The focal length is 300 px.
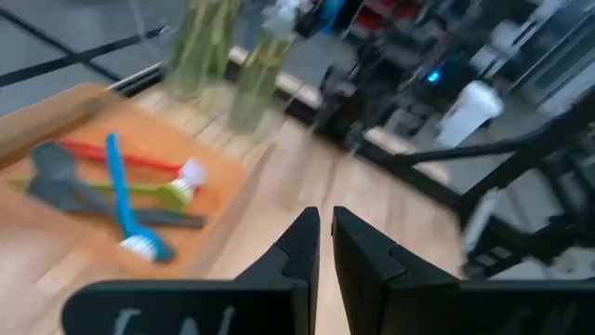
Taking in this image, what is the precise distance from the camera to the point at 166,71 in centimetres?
55.6

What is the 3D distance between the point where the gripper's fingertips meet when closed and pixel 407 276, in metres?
0.051

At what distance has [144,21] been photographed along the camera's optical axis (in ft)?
7.620

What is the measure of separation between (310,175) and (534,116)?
17.612 ft

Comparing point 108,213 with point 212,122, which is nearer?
point 108,213

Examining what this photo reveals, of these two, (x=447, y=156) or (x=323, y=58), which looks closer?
(x=447, y=156)

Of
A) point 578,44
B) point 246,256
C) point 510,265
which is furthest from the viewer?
point 578,44

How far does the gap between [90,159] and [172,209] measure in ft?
0.439

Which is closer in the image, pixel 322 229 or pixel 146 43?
pixel 322 229

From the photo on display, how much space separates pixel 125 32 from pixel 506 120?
4810 millimetres

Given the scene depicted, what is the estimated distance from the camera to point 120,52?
195.0 cm

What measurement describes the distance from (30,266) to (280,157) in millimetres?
391

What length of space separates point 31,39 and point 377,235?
233.7 centimetres

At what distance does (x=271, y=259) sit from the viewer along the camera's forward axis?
0.221 feet

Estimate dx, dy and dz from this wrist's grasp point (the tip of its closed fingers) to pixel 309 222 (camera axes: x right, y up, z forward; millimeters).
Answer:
(-7, 3, -20)

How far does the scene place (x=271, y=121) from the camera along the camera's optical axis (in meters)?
0.631

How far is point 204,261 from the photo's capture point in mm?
384

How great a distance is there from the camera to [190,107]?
57.3cm

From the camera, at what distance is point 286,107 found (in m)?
0.693

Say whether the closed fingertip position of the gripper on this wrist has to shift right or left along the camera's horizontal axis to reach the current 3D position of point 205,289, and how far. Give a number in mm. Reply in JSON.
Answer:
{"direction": "left", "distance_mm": 21}

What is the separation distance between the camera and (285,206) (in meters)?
0.510

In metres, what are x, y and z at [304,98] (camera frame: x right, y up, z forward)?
(0.011, 0.183, 0.766)

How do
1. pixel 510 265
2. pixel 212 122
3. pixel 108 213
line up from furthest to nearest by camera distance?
pixel 510 265, pixel 212 122, pixel 108 213

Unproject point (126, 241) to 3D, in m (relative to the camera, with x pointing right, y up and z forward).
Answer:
(-0.187, -0.077, 0.323)

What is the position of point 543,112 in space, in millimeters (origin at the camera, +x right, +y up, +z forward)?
(3576, 854, 4369)

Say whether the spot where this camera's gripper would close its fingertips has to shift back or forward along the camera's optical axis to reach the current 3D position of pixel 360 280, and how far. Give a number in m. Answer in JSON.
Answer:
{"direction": "back", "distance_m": 0.035}

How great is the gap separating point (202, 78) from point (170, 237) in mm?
328
